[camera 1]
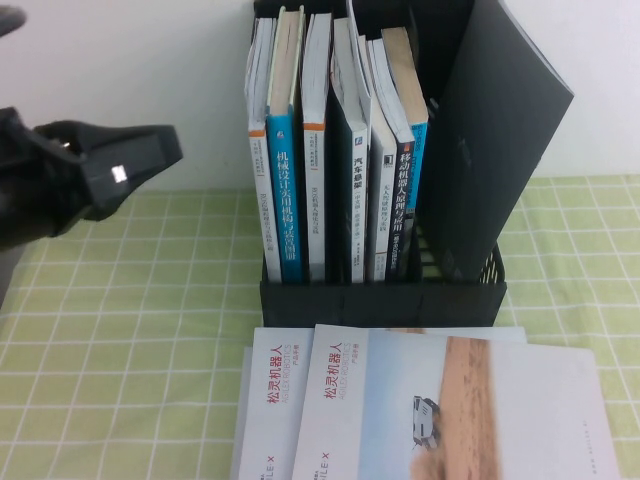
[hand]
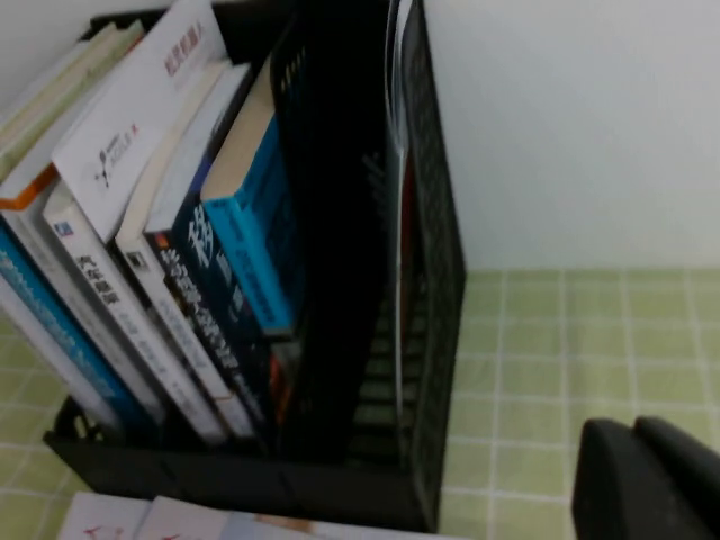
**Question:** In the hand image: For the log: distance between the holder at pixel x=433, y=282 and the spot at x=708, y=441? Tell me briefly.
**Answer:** Estimated: 0.211 m.

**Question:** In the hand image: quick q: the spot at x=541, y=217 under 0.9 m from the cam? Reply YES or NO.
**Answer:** YES

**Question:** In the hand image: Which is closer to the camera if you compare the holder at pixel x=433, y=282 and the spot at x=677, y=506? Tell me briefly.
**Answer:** The spot at x=677, y=506 is closer to the camera.

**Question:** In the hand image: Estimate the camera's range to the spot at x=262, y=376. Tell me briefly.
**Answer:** It's about 0.437 m away.

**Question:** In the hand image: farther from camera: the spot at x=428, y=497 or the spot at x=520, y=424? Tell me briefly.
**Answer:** Looks like the spot at x=520, y=424.

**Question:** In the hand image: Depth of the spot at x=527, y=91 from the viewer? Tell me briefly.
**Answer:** Close to 0.504 m.

